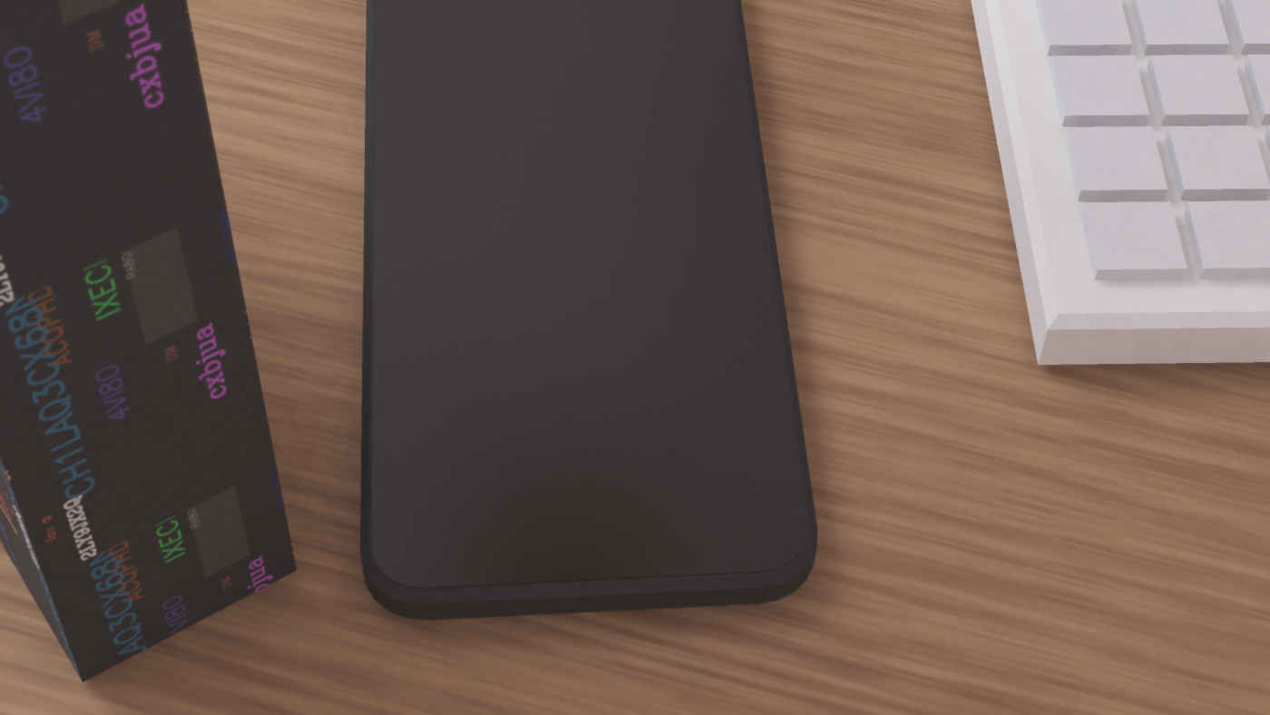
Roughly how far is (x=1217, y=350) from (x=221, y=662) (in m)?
0.182

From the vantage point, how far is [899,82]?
0.433 m

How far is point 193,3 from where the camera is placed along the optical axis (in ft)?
1.454

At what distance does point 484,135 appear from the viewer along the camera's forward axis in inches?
16.15

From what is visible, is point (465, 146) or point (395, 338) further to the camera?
point (465, 146)

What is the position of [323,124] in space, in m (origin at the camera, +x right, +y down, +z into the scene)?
(-0.061, -0.046, 0.423)

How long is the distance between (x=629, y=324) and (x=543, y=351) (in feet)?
0.053

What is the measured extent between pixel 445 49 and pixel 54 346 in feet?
0.510

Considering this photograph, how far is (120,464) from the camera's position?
12.27 inches

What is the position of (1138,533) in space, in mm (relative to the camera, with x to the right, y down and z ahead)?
(86, 30, 367)

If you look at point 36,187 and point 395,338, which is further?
point 395,338

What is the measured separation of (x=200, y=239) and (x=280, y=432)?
92 mm

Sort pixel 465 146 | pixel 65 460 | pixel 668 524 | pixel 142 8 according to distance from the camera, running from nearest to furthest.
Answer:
pixel 142 8 → pixel 65 460 → pixel 668 524 → pixel 465 146

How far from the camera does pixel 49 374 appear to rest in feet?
0.950

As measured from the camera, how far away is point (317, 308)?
0.394m

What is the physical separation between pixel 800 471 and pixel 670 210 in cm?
6.2

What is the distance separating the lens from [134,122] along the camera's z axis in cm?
26.7

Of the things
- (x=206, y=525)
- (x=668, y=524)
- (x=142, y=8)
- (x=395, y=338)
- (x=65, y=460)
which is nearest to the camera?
(x=142, y=8)

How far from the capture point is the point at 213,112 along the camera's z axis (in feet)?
1.391

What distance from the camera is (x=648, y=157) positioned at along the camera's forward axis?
407 mm

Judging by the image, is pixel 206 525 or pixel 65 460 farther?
pixel 206 525

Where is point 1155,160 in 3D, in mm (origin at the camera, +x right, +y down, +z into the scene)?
(96, -36, 397)

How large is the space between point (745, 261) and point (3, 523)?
0.452 feet
